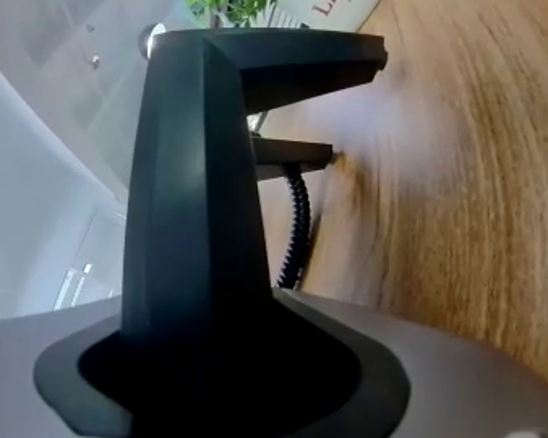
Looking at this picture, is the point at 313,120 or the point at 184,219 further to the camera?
the point at 313,120

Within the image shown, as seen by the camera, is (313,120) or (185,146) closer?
(185,146)

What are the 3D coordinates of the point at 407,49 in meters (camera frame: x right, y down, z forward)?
(0.083, -0.093, 0.118)

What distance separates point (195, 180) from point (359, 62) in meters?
0.11

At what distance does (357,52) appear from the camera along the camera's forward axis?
0.361 ft

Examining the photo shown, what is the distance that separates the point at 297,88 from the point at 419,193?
74 mm

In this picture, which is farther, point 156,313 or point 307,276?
point 307,276

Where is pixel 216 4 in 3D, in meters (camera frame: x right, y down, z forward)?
(-0.045, -0.199, 0.169)

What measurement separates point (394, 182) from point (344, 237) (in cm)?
4.7

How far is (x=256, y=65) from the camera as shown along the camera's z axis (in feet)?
0.30

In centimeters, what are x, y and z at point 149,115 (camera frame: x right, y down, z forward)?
(-4.4, -3.6, 7.4)

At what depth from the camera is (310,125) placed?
24.0 cm

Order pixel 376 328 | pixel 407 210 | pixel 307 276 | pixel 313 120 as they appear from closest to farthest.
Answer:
pixel 376 328 < pixel 407 210 < pixel 307 276 < pixel 313 120

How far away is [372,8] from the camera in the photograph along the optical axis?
0.499ft

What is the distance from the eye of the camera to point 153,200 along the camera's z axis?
0.224 ft

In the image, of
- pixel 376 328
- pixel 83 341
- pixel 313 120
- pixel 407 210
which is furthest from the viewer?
pixel 313 120

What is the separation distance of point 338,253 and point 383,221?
41 mm

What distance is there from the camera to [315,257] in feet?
0.59

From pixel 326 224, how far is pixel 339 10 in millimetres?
176

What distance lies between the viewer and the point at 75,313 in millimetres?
65

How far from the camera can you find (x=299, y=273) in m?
0.19

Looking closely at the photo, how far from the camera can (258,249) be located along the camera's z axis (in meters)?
0.08
